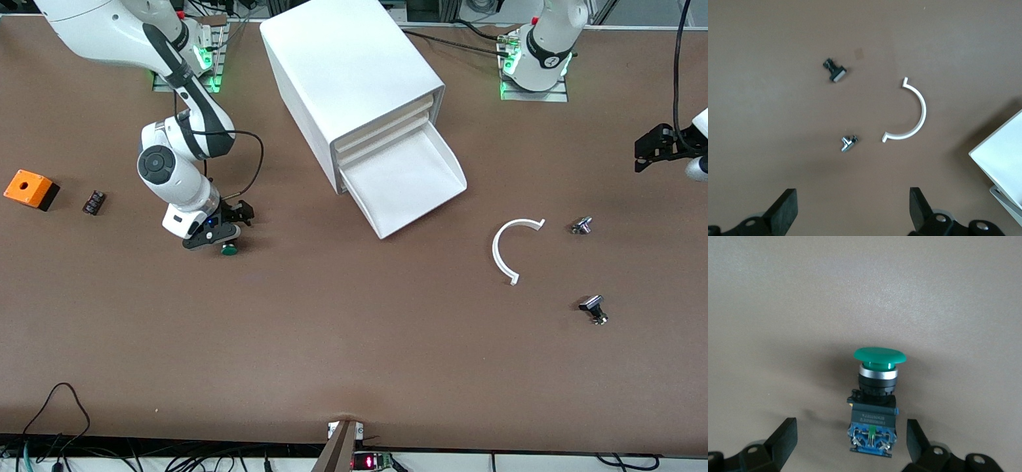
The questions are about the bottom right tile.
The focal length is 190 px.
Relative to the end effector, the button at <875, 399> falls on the right.
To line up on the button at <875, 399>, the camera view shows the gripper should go up.
